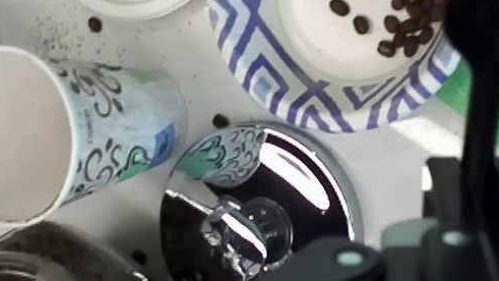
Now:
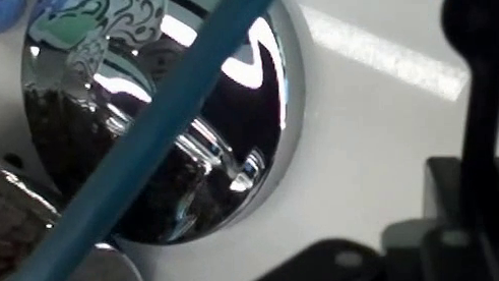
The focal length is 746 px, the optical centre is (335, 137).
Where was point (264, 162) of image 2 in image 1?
out of view
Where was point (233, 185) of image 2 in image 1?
out of view
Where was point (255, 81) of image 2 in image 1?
hidden
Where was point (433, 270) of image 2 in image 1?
on the gripper
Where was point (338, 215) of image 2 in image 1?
out of view
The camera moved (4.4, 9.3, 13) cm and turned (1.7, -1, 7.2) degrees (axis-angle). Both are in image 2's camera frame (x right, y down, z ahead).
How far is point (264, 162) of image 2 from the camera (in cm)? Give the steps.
In image 1: out of view, so can't triangulate
Estimated depth ~ 28.0 cm
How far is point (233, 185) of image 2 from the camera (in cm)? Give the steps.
In image 1: out of view, so can't triangulate
Estimated depth ~ 28.6 cm
